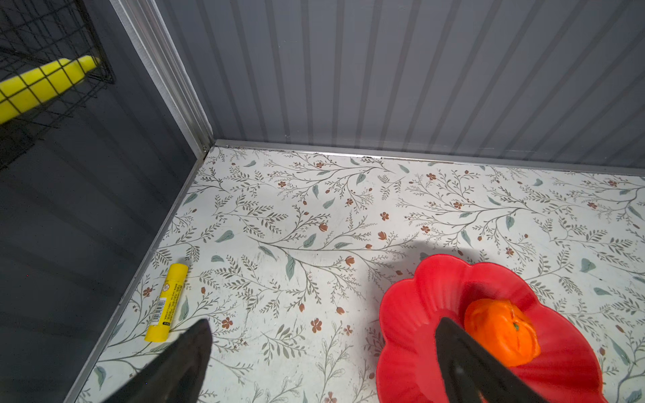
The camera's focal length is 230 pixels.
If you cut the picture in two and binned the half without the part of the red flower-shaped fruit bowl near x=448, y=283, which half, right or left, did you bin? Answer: Left
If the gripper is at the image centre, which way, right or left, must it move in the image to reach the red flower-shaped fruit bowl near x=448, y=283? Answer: Right
